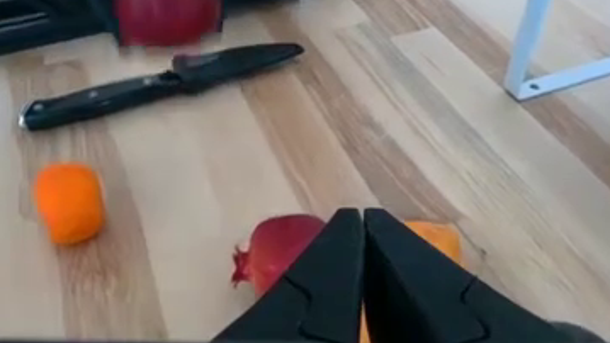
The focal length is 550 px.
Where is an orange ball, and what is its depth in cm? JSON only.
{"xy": [70, 202], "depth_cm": 28.6}
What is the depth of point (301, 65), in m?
0.42
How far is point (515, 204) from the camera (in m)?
0.32
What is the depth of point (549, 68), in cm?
41.7
